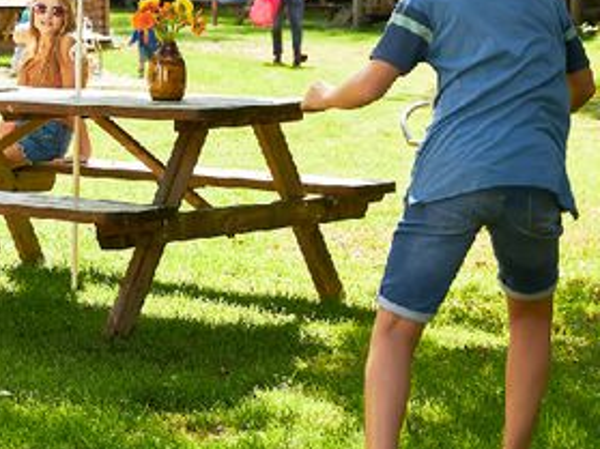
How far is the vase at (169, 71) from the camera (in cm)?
817.2
